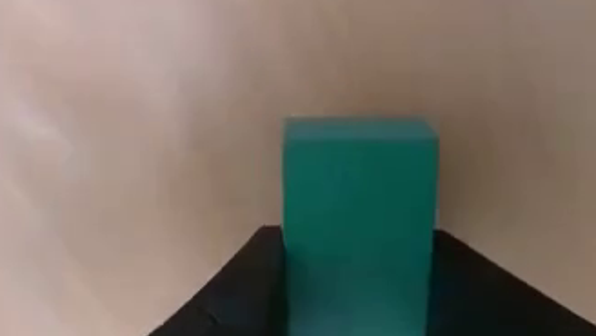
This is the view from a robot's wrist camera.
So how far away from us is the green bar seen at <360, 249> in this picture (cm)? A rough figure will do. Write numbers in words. nine centimetres
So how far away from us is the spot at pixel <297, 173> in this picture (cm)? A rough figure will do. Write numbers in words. nine centimetres
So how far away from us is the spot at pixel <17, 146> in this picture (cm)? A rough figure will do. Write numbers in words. twelve centimetres
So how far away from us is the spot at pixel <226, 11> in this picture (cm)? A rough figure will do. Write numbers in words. eleven centimetres
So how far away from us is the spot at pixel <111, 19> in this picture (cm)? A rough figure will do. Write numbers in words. eleven centimetres
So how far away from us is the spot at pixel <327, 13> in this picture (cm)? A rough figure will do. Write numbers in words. eleven centimetres
